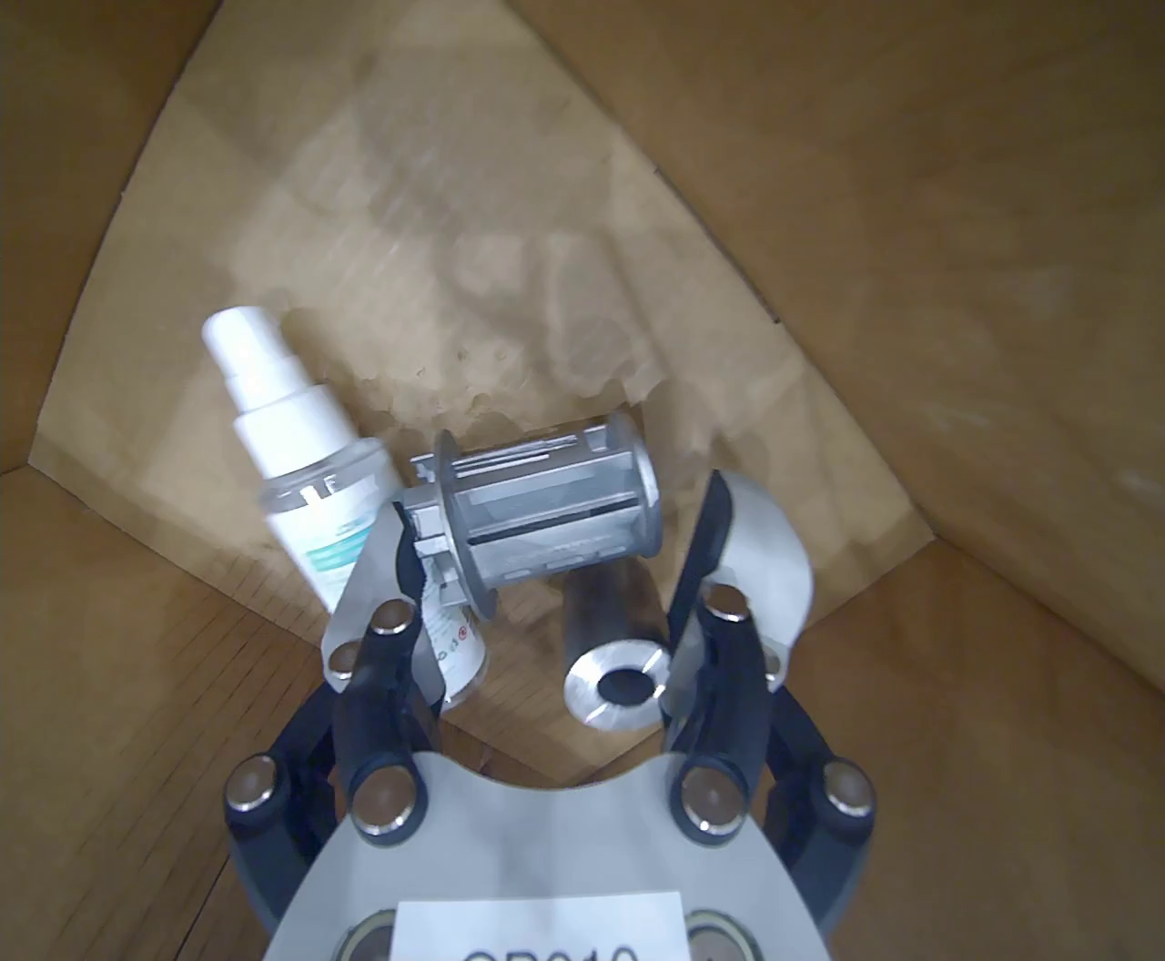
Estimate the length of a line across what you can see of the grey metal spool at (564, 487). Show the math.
Real size ≈ 5.9 cm
Edge pixels: (417, 544), (648, 455)
Size in the image = √((648 − 417)² + (544 − 455)²) = 248 px
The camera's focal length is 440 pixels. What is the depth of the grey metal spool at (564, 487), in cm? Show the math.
Distance = focal length × real size ÷ size in the image = 440 × 5.9 ÷ 248 = 10.5 cm
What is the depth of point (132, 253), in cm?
12.8
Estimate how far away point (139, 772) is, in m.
0.124
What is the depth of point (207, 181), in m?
0.121
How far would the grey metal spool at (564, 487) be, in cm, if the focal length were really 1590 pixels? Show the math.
Distance = focal length × real size ÷ size in the image = 1590 × 5.9 ÷ 248 = 37.8 cm
